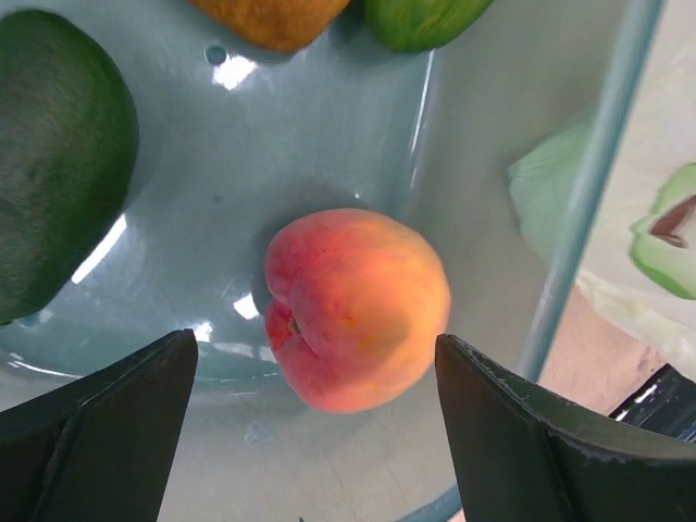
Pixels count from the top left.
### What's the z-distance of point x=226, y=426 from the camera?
around 23.6 cm

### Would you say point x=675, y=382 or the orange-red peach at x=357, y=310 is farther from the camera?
point x=675, y=382

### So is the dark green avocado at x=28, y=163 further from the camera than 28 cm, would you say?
no

